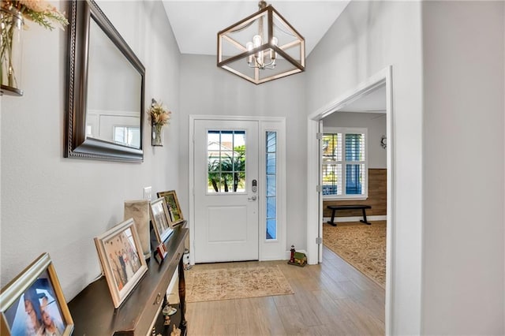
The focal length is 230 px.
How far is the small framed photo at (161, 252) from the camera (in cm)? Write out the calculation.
Endpoints: (160, 243), (160, 263)
True size ≈ 10.5 cm
Size in the image = 263 - 243 = 20 px
Distance from the camera = focal length × true size / size in the image = 230 × 10.5 / 20 = 120.8 cm
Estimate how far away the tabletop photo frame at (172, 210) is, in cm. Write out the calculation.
Endpoints: (164, 191), (181, 222)
True size ≈ 31.2 cm
Size in the image = √((181 - 164)² + (222 - 191)²) = 35 px
Distance from the camera = focal length × true size / size in the image = 230 × 31.2 / 35 = 205.0 cm
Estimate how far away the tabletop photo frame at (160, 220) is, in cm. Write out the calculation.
Endpoints: (154, 200), (166, 241)
True size ≈ 28.3 cm
Size in the image = √((166 - 154)² + (241 - 200)²) = 43 px
Distance from the camera = focal length × true size / size in the image = 230 × 28.3 / 43 = 151.4 cm
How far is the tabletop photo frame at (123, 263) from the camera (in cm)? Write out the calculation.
Endpoints: (132, 218), (115, 308)
True size ≈ 35.0 cm
Size in the image = √((132 - 115)² + (308 - 218)²) = 92 px
Distance from the camera = focal length × true size / size in the image = 230 × 35.0 / 92 = 87.5 cm
